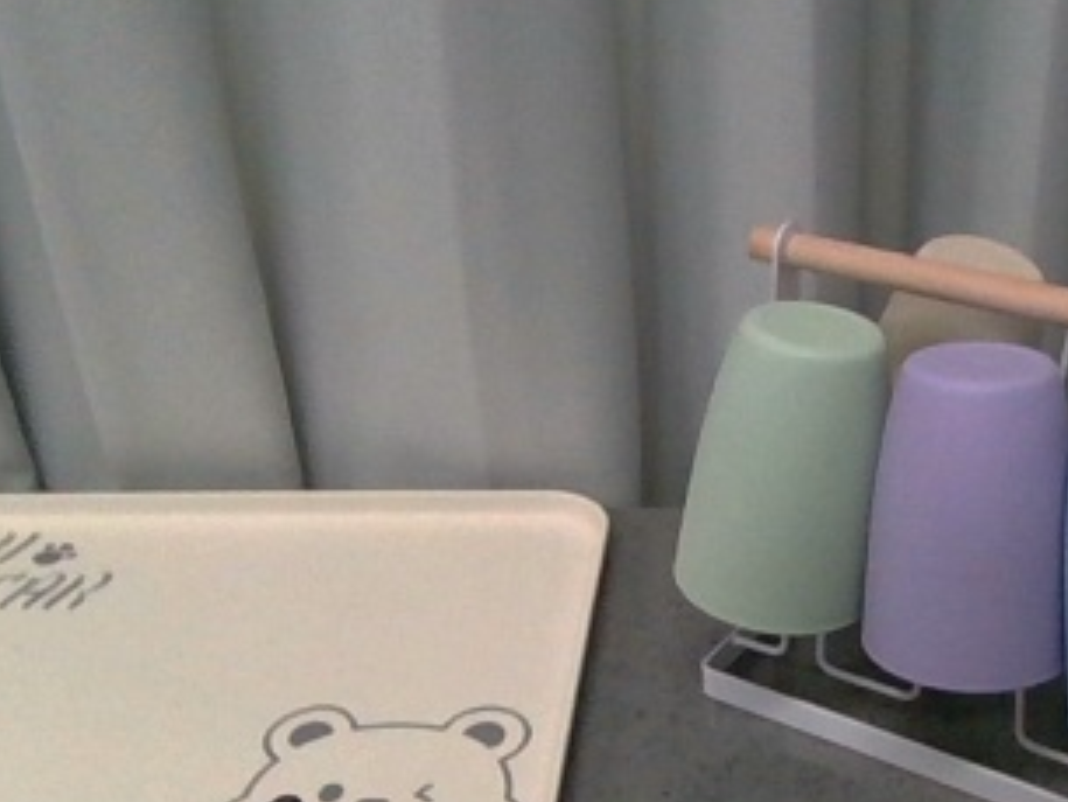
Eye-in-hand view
Q1. What's the purple cup seen at x=971, y=471's width?
[1] 13.2 cm [2] 27.3 cm [3] 56.3 cm [4] 6.4 cm
A1. 4

